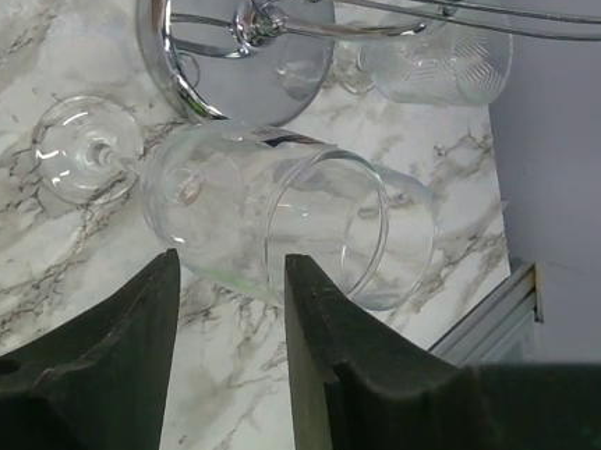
Work out how far pixel x=382, y=128 is from the camera's viewpoint. Use a full sentence. -> The image puts pixel x=382, y=128 at a depth of 47.3 centimetres.
What is the direct line distance between pixel x=117, y=300 and pixel x=123, y=248? Use a full sentence. -> Measured point to point, pixel x=117, y=300 and pixel x=123, y=248 are 25.2 centimetres apart.
What's the spatial distance between pixel x=371, y=326 and pixel x=382, y=128? Use a full sentence. -> Taking depth into account, pixel x=371, y=326 and pixel x=382, y=128 are 39.6 centimetres apart.
What's the camera depth reading for pixel x=4, y=251? Use a full sentence. -> Pixel x=4, y=251 appears at a camera distance of 29.9 centimetres.
Tell me the distance from the viewpoint to pixel x=117, y=300. Use a full sentence. -> Pixel x=117, y=300 appears at a camera distance of 10.5 centimetres.
